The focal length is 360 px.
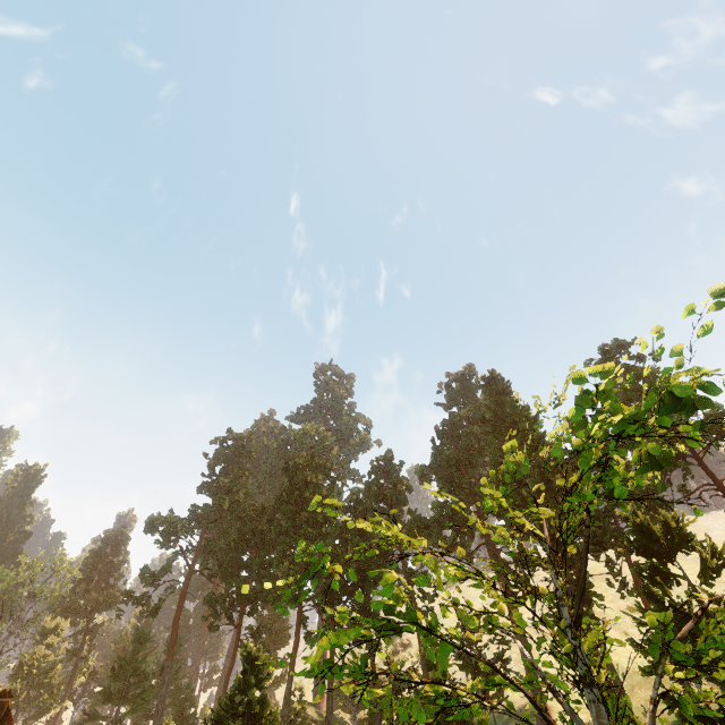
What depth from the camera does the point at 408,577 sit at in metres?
38.8

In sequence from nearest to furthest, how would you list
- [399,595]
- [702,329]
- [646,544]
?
[702,329]
[399,595]
[646,544]

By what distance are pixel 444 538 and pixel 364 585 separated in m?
9.59

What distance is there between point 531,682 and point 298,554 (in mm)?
6216

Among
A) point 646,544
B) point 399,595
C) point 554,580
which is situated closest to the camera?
point 399,595

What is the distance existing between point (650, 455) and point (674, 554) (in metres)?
13.0

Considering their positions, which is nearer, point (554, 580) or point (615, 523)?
point (554, 580)

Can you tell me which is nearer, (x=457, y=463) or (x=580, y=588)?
(x=580, y=588)

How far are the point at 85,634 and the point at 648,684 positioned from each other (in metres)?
63.1

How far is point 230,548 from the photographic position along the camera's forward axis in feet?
139

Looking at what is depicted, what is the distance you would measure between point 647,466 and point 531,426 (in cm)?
3525

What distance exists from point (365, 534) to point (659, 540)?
31348 mm

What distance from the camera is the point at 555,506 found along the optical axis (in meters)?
35.6

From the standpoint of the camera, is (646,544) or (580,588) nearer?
(580,588)

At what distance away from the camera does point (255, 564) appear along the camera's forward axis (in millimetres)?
41250

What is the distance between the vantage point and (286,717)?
32.2 meters

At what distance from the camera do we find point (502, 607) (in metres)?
8.77

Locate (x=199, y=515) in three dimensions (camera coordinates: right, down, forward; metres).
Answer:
(-22.59, 21.33, 50.38)

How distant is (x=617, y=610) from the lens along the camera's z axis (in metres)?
51.6

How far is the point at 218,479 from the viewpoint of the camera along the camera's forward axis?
4784 cm

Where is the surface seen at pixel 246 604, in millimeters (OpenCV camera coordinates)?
(-12012, 25020, 37500)

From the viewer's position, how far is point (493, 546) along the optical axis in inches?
1494

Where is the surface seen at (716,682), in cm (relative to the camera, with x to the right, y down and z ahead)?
(1330, 1202, 1362)
